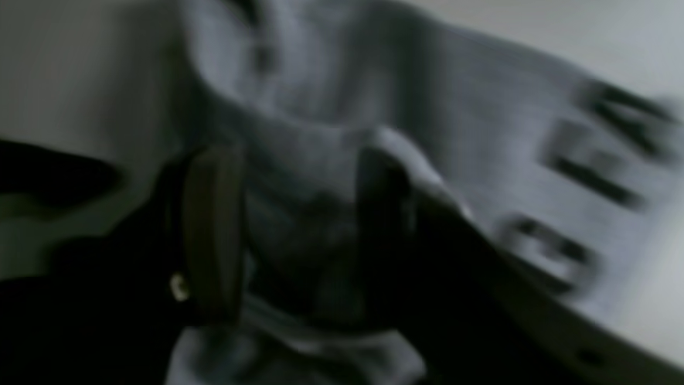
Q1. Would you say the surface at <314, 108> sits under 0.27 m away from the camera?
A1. Yes

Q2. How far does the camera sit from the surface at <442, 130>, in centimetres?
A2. 18 cm

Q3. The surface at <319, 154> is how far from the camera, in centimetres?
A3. 17 cm

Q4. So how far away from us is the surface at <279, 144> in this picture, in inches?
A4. 7 in

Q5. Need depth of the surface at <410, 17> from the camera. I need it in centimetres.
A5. 20 cm

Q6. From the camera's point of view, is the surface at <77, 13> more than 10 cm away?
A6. Yes

